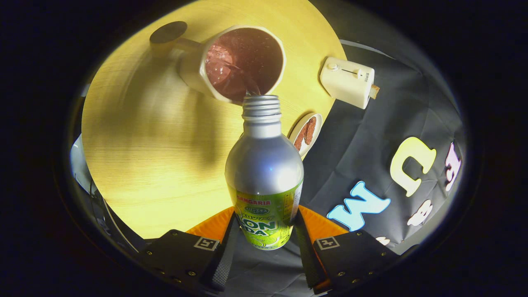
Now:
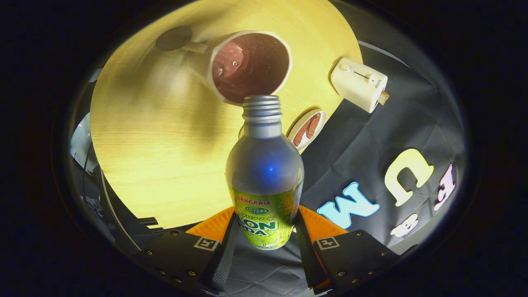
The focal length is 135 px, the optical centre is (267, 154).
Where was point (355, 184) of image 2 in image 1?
[362, 183]
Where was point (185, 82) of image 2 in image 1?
[176, 92]
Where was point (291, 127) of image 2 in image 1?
[290, 133]
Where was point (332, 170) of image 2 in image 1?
[336, 174]
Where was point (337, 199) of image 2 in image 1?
[346, 200]
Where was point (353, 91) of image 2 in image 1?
[344, 89]
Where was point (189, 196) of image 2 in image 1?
[194, 216]
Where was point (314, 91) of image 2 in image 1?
[307, 95]
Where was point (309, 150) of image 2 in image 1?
[309, 157]
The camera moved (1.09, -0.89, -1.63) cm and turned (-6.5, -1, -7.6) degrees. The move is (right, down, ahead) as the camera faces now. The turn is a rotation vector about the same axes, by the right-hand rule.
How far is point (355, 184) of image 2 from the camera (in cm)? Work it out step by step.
Same point in image 1: (362, 183)
Lens distortion: too large to triangulate
Depth ≈ 58.3 cm
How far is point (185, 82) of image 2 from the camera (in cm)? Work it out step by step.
Same point in image 1: (176, 92)
Lens distortion: too large to triangulate
Depth ≈ 14.5 cm
